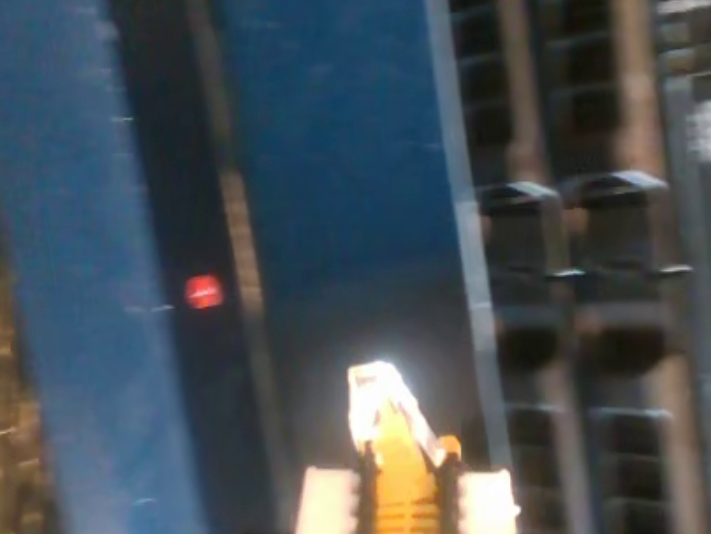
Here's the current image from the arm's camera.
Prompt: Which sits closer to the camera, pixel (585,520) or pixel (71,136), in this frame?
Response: pixel (585,520)

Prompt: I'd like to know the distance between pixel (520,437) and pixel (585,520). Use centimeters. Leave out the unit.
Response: 2.6

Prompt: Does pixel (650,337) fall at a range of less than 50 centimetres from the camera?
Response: Yes

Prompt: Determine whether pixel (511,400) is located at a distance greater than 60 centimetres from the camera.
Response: No

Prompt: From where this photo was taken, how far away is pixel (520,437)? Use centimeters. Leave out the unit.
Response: 27.1

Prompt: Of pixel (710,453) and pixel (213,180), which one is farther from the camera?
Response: pixel (213,180)

